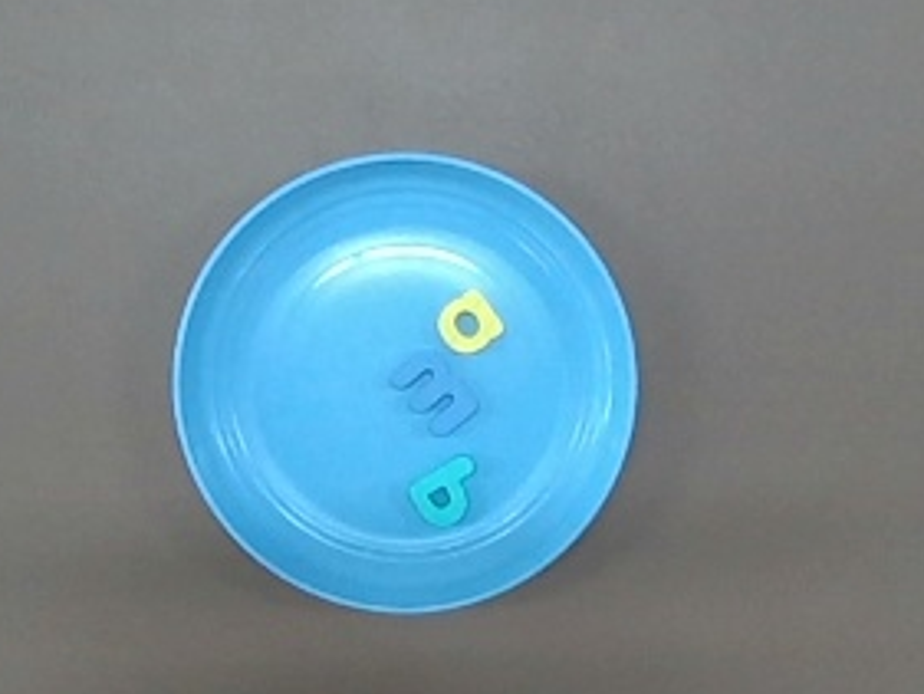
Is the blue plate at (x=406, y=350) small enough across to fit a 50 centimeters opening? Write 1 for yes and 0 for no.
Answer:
1
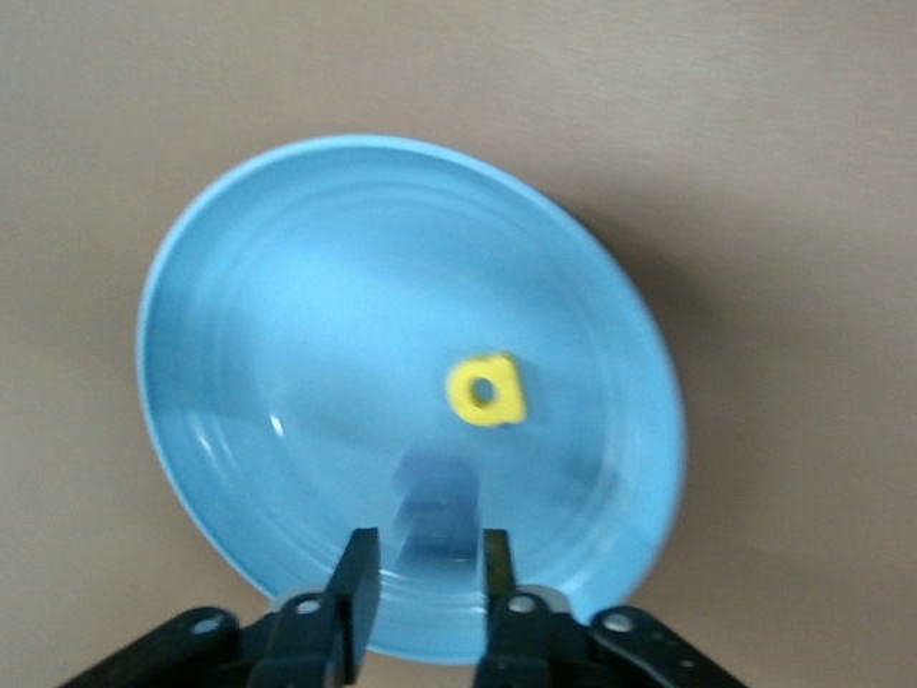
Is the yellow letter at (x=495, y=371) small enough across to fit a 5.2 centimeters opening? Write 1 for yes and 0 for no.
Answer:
1
